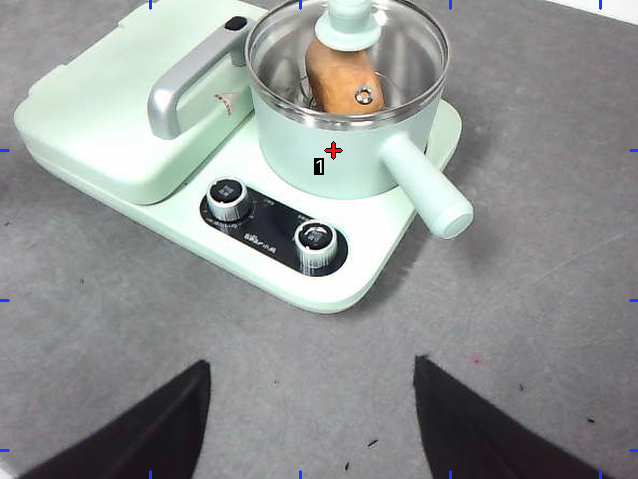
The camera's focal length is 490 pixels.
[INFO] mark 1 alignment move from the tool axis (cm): right: 1.7 / up: 1.5
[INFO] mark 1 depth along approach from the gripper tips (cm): 26.6
